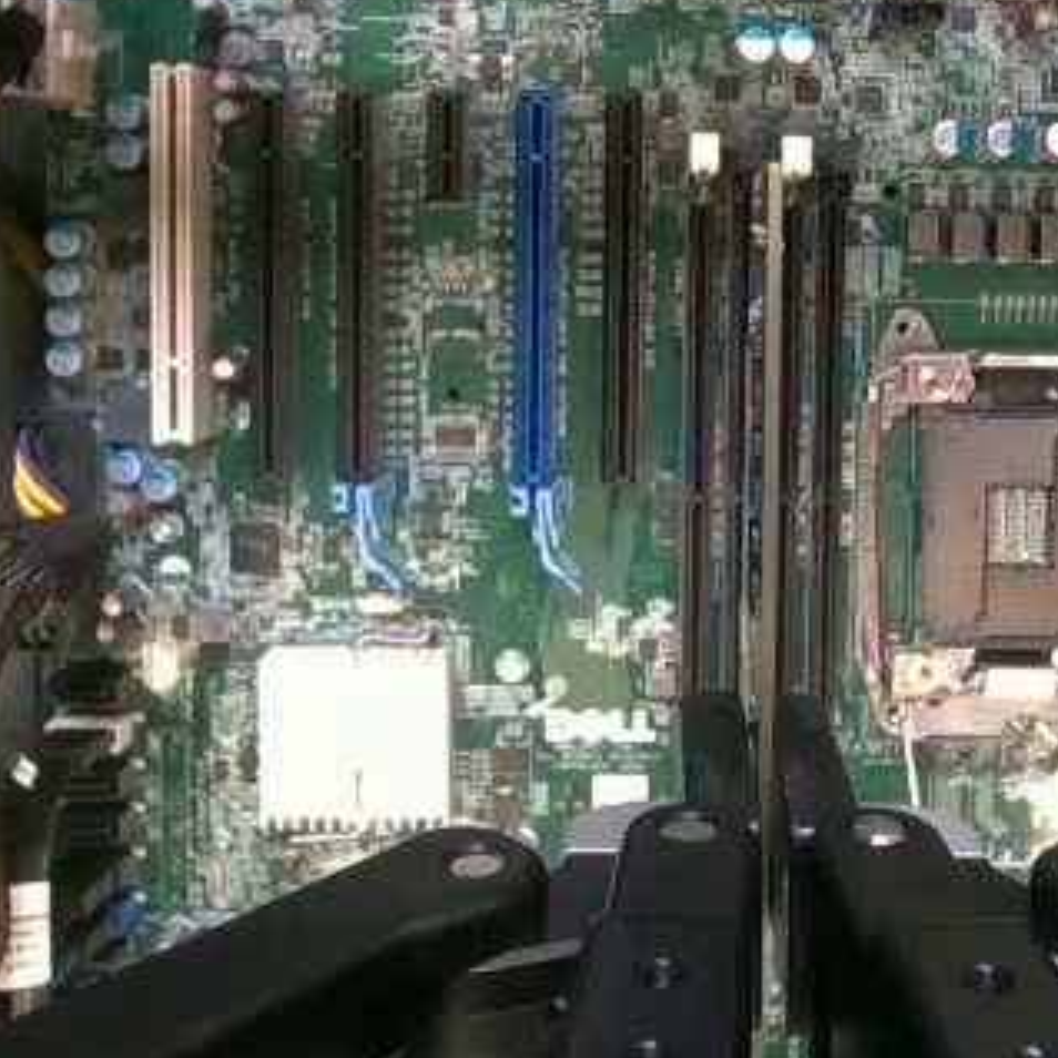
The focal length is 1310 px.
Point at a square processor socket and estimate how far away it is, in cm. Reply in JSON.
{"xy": [1013, 490], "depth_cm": 31.2}
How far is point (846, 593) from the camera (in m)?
0.314
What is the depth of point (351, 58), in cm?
30.6
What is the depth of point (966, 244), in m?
0.302
